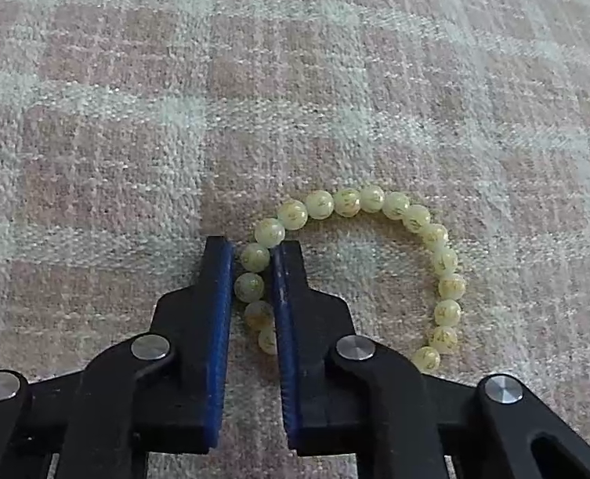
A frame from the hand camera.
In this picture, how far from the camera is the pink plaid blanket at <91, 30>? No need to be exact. 12 centimetres
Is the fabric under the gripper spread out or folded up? The fabric is spread out flat.
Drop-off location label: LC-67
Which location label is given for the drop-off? The drop-off location label is LC-67.
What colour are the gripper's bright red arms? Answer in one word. Black
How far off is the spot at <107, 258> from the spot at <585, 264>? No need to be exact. 15 centimetres
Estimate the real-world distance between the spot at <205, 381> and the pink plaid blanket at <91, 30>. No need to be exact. 10 centimetres
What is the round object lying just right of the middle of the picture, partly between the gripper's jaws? It is a bracelet made of beads.
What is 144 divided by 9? It is 16.
